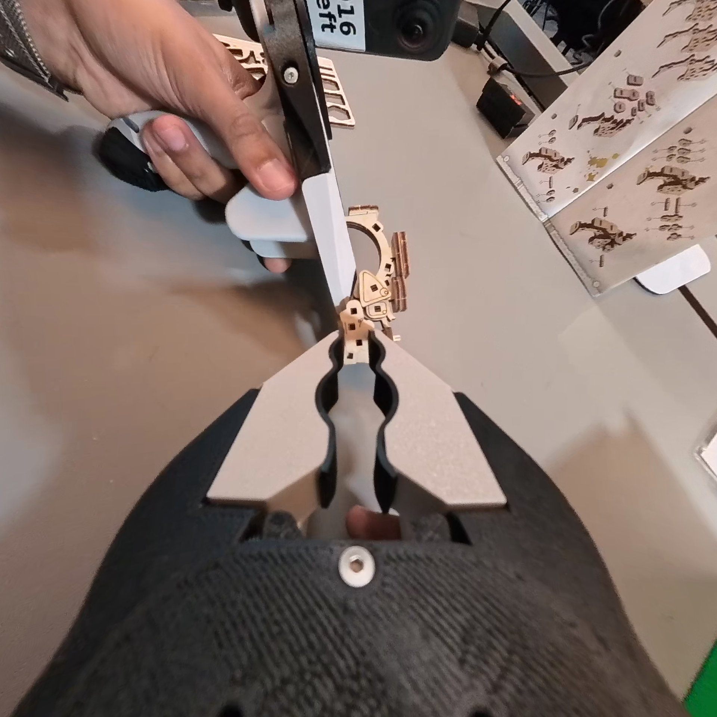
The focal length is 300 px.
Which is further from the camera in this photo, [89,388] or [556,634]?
[89,388]

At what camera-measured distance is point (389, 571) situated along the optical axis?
4.9 centimetres

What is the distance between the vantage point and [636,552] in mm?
195

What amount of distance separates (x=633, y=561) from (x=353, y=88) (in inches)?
17.42

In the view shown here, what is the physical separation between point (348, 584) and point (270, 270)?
175 mm

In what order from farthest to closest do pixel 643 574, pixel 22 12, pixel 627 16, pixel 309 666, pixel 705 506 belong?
pixel 627 16 > pixel 705 506 > pixel 643 574 > pixel 22 12 > pixel 309 666

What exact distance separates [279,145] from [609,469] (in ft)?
0.953

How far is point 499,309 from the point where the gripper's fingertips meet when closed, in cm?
14.6

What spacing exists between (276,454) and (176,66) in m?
0.172

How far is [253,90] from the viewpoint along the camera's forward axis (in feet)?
0.528

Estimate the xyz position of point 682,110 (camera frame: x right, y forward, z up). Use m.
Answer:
(0.245, 0.227, 0.187)

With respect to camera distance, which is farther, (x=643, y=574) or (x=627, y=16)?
(x=627, y=16)

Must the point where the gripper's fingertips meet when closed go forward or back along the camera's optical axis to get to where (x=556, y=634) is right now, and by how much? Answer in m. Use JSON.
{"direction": "back", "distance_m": 0.110}

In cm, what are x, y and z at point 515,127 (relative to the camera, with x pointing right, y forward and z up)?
(17.4, 33.4, 25.7)

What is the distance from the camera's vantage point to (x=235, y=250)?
0.624 ft

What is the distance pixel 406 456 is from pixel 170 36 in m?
0.193

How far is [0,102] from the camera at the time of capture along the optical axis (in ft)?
0.587

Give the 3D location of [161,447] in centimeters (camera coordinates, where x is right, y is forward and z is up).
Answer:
(-9.2, 14.1, -4.2)

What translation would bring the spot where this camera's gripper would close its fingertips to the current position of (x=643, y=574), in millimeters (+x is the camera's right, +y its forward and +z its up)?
(181, 38, -151)

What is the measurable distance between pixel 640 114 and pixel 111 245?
39.6 centimetres

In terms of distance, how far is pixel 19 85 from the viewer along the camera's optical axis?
0.614 ft

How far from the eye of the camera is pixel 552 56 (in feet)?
1.577

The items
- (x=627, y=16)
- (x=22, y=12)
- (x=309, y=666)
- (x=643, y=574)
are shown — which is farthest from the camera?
(x=627, y=16)

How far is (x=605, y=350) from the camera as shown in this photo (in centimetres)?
25.9

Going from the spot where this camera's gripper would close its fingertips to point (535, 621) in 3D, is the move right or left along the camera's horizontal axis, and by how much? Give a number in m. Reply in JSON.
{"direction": "right", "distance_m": 0.026}

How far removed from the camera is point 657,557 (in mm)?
198

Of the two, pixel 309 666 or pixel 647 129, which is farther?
pixel 647 129
